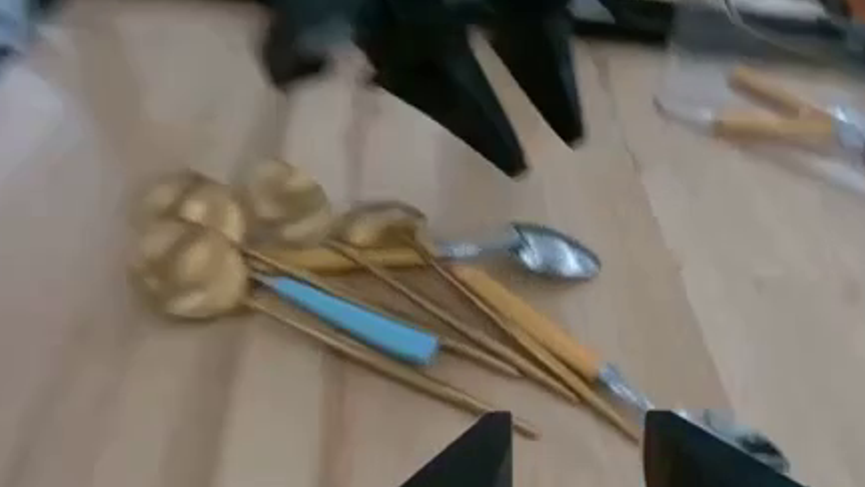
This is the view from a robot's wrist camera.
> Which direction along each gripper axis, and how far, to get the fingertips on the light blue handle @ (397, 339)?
left by 0.066 m, down by 0.058 m, forward by 0.185 m
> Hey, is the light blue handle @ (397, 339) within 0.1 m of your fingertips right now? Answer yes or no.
no
